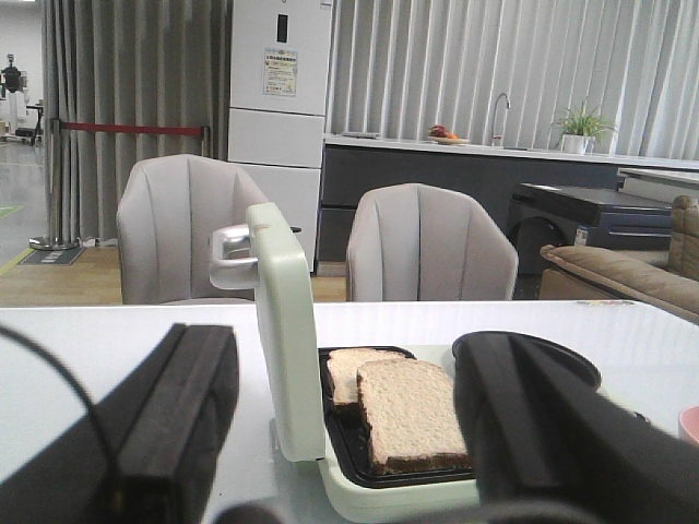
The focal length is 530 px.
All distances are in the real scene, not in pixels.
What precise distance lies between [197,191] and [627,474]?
5.800ft

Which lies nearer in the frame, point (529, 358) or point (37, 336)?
point (529, 358)

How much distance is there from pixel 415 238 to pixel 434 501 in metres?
1.114

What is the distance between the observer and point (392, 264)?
4.873ft

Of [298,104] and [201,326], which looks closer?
[201,326]

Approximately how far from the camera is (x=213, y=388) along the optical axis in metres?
0.094

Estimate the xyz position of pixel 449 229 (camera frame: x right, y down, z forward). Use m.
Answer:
(0.280, -0.022, 1.515)

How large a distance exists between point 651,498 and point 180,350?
0.077 metres

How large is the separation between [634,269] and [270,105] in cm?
225.3

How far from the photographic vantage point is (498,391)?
0.302 feet

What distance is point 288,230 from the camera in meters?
0.443

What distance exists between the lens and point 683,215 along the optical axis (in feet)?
5.884

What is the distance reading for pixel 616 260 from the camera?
1772 millimetres

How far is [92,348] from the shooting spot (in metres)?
0.731

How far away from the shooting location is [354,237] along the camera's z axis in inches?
55.42

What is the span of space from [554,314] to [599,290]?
875 millimetres

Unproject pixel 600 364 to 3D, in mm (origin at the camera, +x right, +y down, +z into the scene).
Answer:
(380, 193, 822)

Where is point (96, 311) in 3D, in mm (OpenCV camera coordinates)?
(-401, 117, 852)

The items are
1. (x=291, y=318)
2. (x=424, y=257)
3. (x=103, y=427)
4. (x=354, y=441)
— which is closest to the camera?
(x=103, y=427)

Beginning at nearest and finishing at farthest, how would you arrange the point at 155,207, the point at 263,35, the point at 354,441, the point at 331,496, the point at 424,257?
the point at 331,496 < the point at 354,441 < the point at 424,257 < the point at 155,207 < the point at 263,35

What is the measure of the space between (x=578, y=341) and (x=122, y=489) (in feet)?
3.101

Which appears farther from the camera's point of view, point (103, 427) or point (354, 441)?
point (354, 441)

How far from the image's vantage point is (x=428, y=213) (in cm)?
153.0
